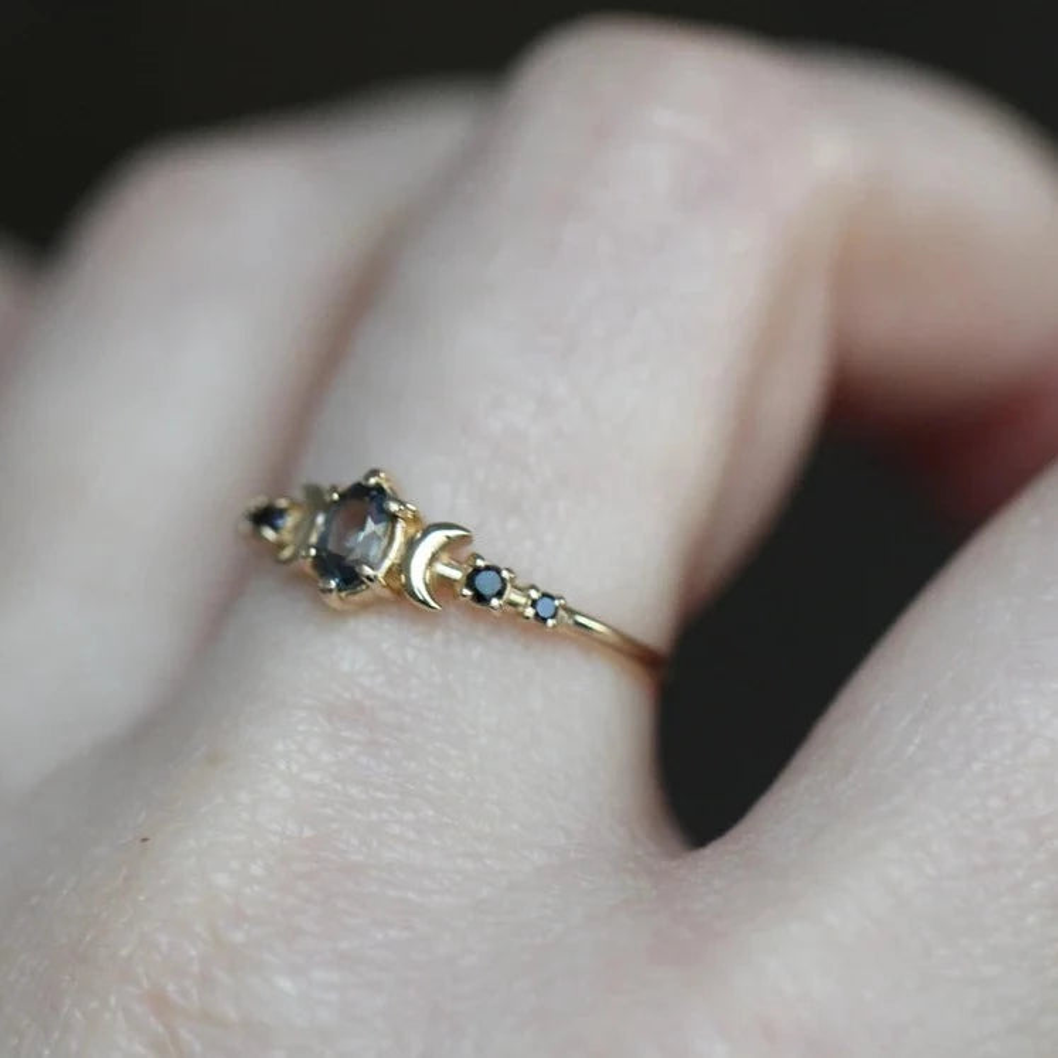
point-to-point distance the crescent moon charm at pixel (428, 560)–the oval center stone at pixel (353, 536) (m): 0.004
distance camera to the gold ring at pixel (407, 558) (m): 0.084
